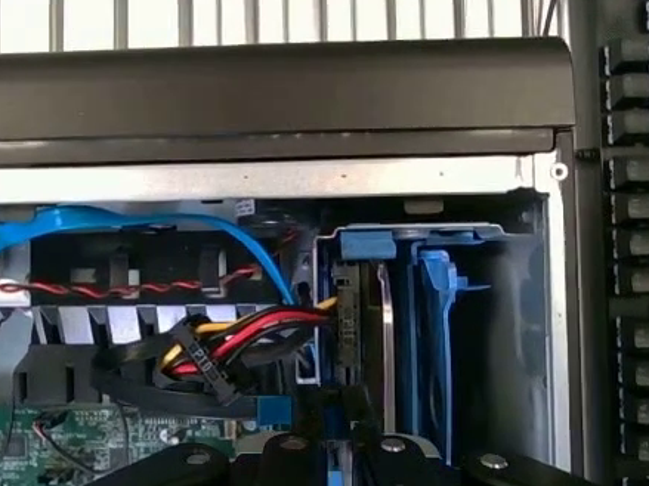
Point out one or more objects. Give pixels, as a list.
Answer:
- blue data cable (108, 225)

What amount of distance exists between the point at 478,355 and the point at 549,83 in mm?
104

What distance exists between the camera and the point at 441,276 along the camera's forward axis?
20.3 centimetres

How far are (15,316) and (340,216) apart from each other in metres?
0.233

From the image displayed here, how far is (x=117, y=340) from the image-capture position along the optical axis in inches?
9.50

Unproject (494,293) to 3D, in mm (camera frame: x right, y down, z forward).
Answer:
(63, 19, 221)

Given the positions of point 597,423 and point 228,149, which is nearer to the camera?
point 228,149

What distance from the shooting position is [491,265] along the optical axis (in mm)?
222

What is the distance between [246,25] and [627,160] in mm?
229

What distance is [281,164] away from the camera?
169 mm

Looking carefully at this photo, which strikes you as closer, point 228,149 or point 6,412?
point 228,149

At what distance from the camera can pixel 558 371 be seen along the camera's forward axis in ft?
0.567

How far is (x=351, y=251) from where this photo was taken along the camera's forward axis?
7.15 inches

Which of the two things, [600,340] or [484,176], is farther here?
[600,340]

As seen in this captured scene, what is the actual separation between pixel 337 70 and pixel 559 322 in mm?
98

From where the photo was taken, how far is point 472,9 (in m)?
0.360

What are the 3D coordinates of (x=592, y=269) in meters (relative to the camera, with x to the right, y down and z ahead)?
(0.151, 0.015, 0.338)

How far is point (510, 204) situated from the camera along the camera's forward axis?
186 millimetres
